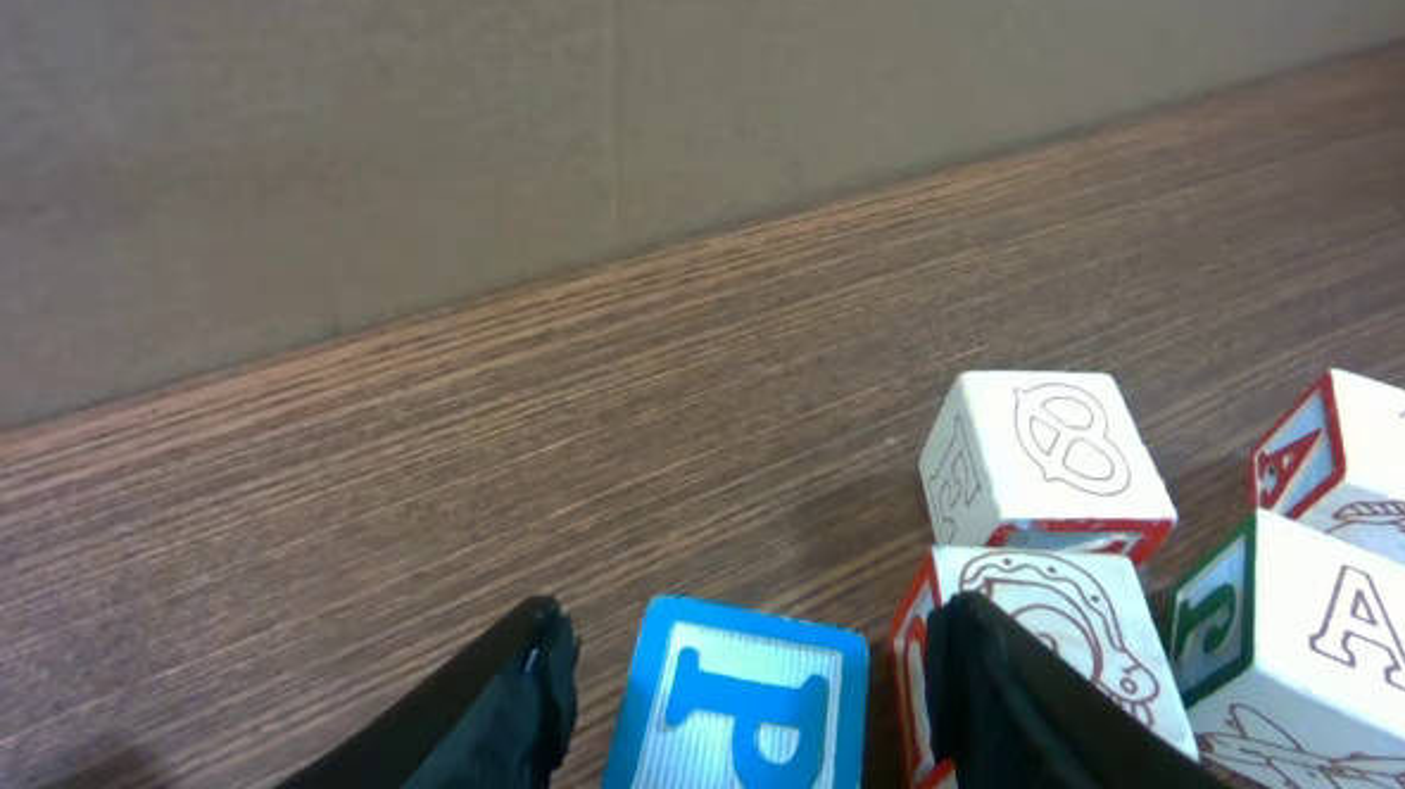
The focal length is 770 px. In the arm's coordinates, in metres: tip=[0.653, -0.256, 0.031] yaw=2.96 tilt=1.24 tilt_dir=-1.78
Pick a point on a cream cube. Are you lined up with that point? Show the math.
Cream cube: pixel (1037, 471)
Spot straight below the gripper: (748, 670)
Offset right in the picture ≈ 0.048 m
Offset up in the picture ≈ 0.035 m
Picture right, in the arm's axes = (cos(yaw), sin(yaw)) = (cos(2.96), sin(2.96)) = (-0.984, 0.181)
Picture up, in the arm's axes = (-sin(yaw), cos(yaw)) = (-0.181, -0.984)
Move = offset right * picture right + offset up * picture up = 0.048 * (-0.984, 0.181) + 0.035 * (-0.181, -0.984) = (-0.054, -0.026) m
Target = tip + move = (0.653, -0.256) + (-0.054, -0.026) = (0.599, -0.282) m
Length of the move = sqrt((-0.054)^2 + (-0.026)^2) = 0.060 m
Lined up (within 0.02 m)? 0.060 >= 0.02, so no
